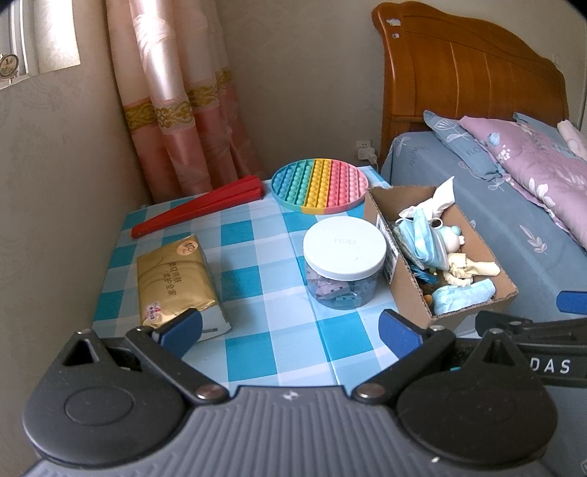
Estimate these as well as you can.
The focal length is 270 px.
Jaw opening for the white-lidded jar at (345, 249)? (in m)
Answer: Roughly 0.09 m
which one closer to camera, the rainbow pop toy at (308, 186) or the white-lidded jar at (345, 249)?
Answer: The white-lidded jar
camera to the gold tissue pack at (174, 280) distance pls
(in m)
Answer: Roughly 0.29 m
